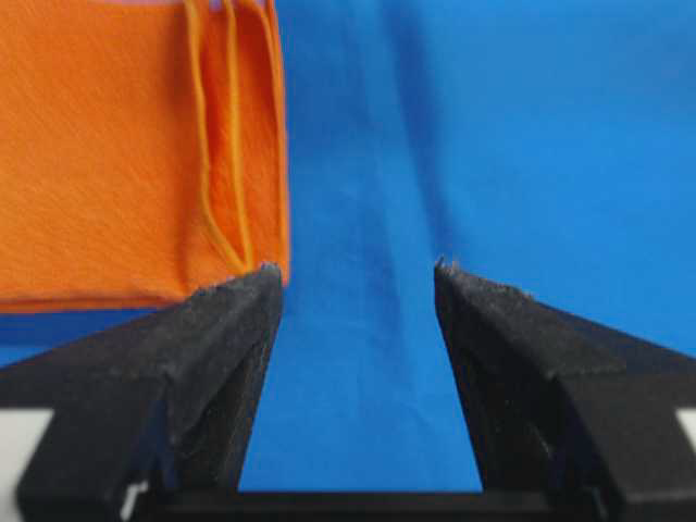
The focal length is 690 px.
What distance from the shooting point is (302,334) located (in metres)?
0.290

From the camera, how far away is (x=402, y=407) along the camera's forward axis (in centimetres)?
28.0

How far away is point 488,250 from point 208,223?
12.2cm

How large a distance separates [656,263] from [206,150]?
206 mm

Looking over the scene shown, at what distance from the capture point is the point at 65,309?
0.975ft

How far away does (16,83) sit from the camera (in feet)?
1.080

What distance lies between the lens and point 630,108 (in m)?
0.327

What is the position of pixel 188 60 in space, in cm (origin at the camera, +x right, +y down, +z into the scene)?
(-7.0, -9.4, 33.1)

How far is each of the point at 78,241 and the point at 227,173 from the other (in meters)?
0.071

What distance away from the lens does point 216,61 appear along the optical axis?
330 mm

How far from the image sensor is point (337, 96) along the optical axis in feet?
1.081

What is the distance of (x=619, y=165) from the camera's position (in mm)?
317

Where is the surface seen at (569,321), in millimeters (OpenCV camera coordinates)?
(35, 10, 104)

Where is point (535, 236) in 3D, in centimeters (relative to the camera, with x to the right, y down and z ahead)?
(8.8, -0.9, 30.4)

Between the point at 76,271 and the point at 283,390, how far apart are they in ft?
0.334

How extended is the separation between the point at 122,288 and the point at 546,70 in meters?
0.221

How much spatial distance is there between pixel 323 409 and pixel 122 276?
0.102m

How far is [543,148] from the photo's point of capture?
319 millimetres
